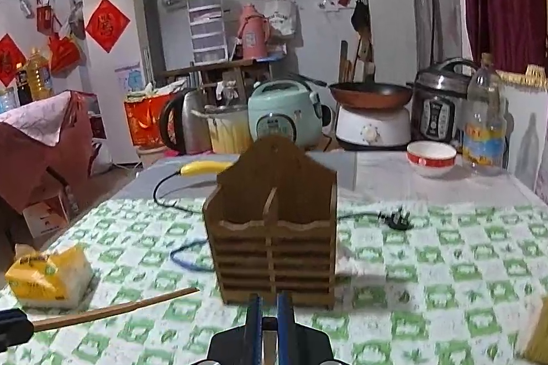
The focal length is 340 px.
### Would the yellow tissue pack mostly fit inside a crop of the image's left half?
Options: yes | no
yes

### If the yellow tissue pack were knocked straight sideways toward the closer of the photo's left and right edges, which edge would it head for, left or right?
Options: left | right
left

